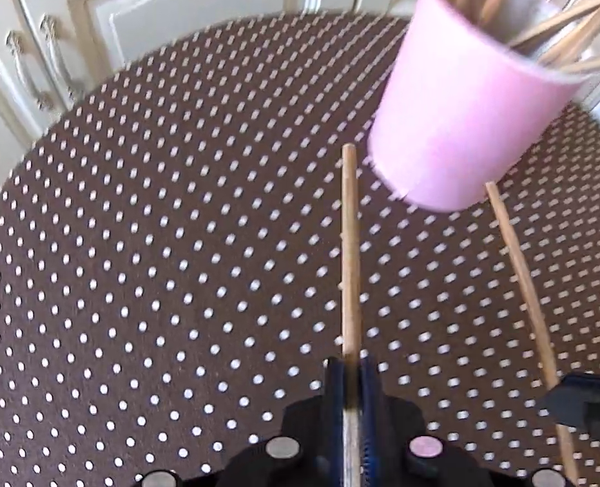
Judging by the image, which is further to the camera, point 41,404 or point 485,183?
point 485,183

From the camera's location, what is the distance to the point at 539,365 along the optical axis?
17.8cm

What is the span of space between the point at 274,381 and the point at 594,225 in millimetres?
233

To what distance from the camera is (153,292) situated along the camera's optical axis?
0.589 feet

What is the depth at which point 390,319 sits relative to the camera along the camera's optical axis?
18.3 cm

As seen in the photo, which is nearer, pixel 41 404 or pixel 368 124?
pixel 41 404

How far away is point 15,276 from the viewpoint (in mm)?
175

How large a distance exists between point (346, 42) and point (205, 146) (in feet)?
0.430

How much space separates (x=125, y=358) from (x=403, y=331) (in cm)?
13.2

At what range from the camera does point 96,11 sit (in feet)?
1.149

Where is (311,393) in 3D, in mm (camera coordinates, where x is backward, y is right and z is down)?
(-167, 4, 66)

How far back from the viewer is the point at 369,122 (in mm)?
230

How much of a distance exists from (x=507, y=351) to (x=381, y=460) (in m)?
0.140

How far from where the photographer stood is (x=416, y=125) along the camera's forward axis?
17.0 cm

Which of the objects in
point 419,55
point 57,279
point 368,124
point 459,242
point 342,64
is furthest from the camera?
point 342,64

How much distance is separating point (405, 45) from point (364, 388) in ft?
0.473

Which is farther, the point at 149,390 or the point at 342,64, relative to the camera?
the point at 342,64

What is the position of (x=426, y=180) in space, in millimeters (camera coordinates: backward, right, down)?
(-192, 64, -33)

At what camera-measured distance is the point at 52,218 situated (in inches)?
7.48

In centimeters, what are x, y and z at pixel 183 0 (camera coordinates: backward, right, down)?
(-38.3, -14.2, -28.1)

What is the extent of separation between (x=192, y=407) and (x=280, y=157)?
0.136 metres

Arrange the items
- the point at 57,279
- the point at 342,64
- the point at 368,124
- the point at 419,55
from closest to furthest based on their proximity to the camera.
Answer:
the point at 419,55, the point at 57,279, the point at 368,124, the point at 342,64

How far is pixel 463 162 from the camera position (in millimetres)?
172
